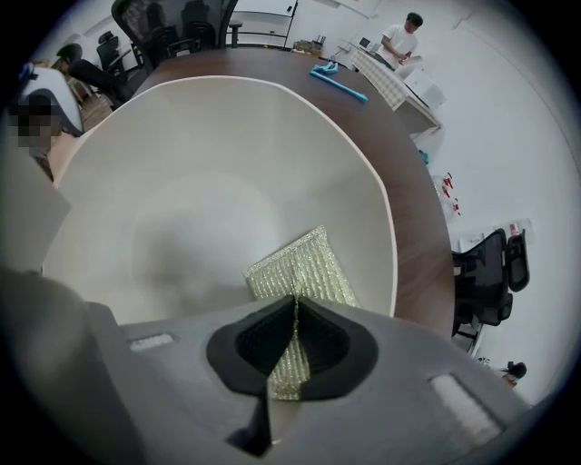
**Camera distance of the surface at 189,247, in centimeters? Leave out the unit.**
12.5

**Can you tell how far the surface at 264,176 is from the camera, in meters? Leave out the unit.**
0.145

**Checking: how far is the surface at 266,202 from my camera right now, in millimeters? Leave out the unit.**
150

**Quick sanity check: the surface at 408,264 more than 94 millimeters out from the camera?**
Yes.

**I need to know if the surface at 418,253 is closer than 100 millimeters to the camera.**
No.

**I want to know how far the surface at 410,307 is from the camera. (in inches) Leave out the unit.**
7.6

